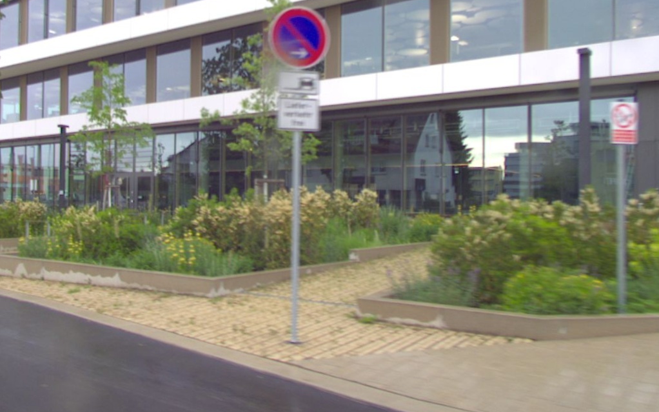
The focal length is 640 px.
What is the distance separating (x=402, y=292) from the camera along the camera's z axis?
30.7 ft

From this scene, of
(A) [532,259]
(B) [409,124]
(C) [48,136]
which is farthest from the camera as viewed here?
(C) [48,136]

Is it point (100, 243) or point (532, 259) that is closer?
point (532, 259)

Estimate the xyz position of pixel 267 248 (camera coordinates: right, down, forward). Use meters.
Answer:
(-1.00, 0.66, 10.16)

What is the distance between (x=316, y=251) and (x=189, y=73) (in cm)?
2263

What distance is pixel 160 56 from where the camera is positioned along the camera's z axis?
34981 mm

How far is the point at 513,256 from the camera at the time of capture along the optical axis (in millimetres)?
8701

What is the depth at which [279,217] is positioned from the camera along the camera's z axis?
11.3m

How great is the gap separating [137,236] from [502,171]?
23.2ft

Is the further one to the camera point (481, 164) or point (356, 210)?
point (356, 210)

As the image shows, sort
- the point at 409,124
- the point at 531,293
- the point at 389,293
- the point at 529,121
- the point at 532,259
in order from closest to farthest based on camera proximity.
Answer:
the point at 409,124, the point at 531,293, the point at 532,259, the point at 389,293, the point at 529,121

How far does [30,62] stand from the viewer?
119ft

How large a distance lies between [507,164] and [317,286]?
3179mm

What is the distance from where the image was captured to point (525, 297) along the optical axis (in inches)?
290

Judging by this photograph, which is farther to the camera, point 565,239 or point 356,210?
point 356,210

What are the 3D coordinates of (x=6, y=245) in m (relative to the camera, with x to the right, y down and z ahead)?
(-8.67, 1.05, 16.25)

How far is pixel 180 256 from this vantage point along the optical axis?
9.83m

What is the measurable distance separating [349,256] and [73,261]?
17.7ft

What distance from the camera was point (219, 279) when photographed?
32.0 ft

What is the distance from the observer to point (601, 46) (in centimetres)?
2170

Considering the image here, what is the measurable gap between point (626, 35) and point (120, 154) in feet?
56.7

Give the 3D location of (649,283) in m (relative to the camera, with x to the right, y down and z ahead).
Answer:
(4.16, 0.98, 9.35)

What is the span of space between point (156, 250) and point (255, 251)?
1764 millimetres
